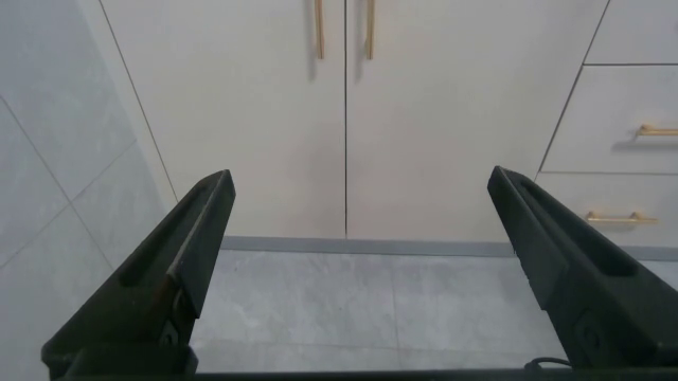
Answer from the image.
Query: I want to know how far the surface at x=197, y=21 is from the camera.
A: 101.4cm
B: 58.3cm
Result: B: 58.3cm
Query: For this image, is the camera closer to the surface at x=233, y=140 or not, when compared with the surface at x=389, y=207?
A: No
B: Yes
Result: B: Yes
Query: Say how far the surface at x=389, y=207 is from the surface at x=47, y=191.
A: 646.5cm
B: 302.0cm
C: 141.1cm
D: 65.9cm
Result: D: 65.9cm
Query: For the surface at x=257, y=199 and the surface at x=47, y=191, which is farther from the camera?
A: the surface at x=257, y=199
B: the surface at x=47, y=191
Result: A: the surface at x=257, y=199
Query: Which sits in front relative to the camera, the surface at x=495, y=156 or the surface at x=83, y=240?
A: the surface at x=495, y=156
B: the surface at x=83, y=240
Result: B: the surface at x=83, y=240
